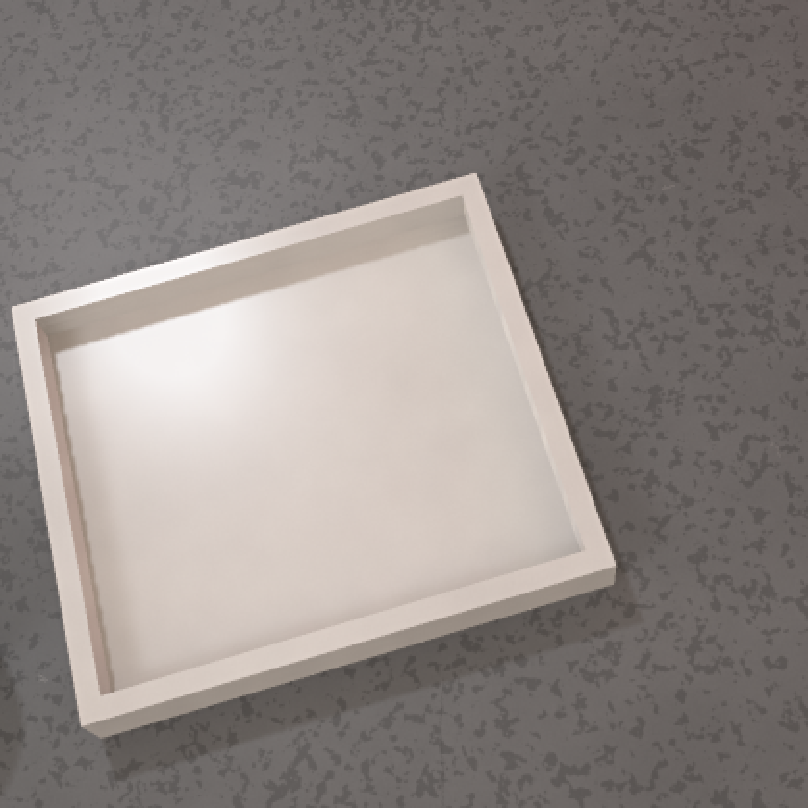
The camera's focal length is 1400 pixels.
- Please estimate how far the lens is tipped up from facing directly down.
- roughly 24 degrees
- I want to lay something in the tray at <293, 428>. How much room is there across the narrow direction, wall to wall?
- roughly 13.5 cm
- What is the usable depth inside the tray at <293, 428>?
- roughly 1.4 cm
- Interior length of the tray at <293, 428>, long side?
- roughly 15.5 cm
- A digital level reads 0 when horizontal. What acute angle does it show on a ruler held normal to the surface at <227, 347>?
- roughly 90 degrees
